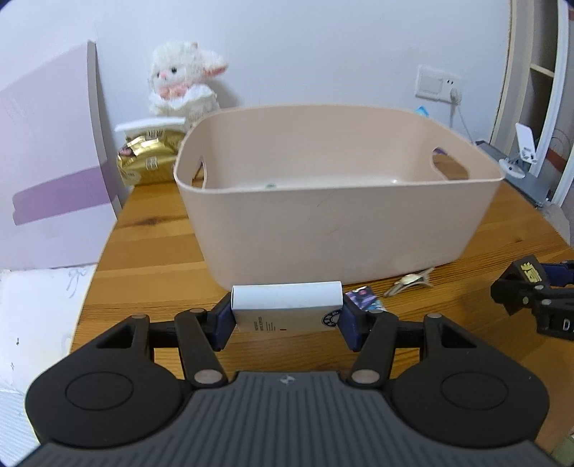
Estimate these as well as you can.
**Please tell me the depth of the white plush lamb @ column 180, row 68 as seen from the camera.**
The white plush lamb @ column 180, row 68 sits about 37.7 cm away.

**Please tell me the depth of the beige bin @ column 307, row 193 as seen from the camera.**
The beige bin @ column 307, row 193 sits about 14.8 cm away.

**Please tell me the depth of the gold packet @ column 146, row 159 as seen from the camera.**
The gold packet @ column 146, row 159 sits about 36.3 cm away.

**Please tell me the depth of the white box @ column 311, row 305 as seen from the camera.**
The white box @ column 311, row 305 sits about 12.3 cm away.

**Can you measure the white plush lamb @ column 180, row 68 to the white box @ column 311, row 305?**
Approximately 45.6 cm.

